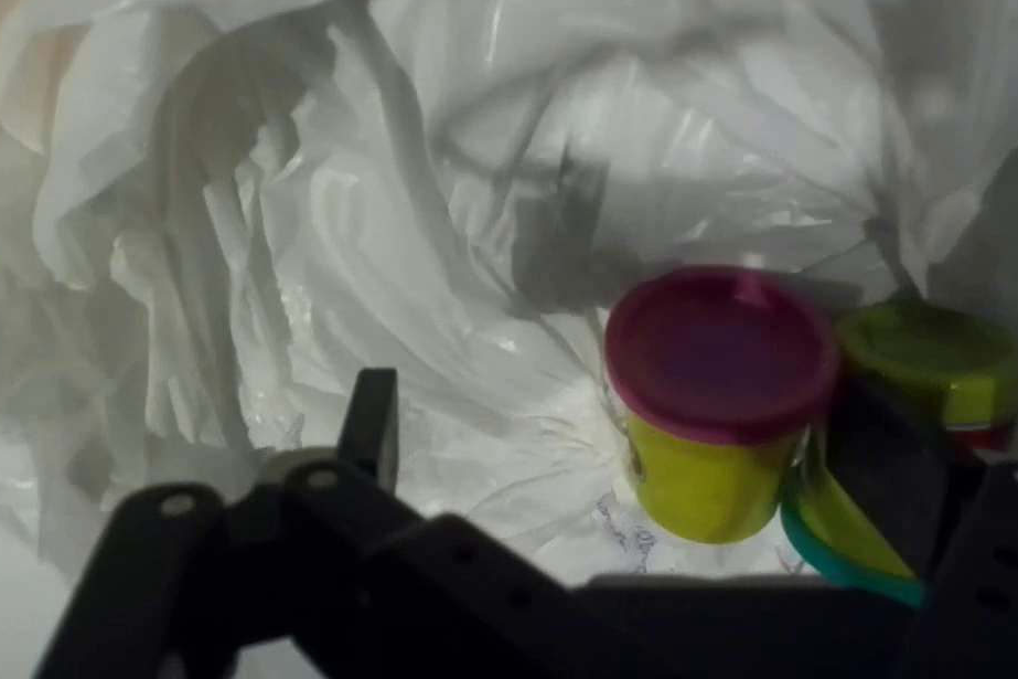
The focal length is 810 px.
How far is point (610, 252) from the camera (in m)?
0.204
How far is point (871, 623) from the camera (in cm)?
8.9
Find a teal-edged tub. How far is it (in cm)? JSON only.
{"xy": [846, 537], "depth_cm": 18.7}
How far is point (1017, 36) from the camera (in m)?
0.162
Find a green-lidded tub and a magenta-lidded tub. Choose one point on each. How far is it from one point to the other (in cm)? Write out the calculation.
Green-lidded tub: at (947, 361), depth ≈ 17.6 cm
Magenta-lidded tub: at (717, 409), depth ≈ 17.5 cm
Difference in the image plane ≈ 5.1 cm
Depth difference = 17.6 - 17.5 = 0.1 cm
Distance = √(difference in the image plane² + depth difference²) = √(5.1² + 0.1²) = 5.1 cm
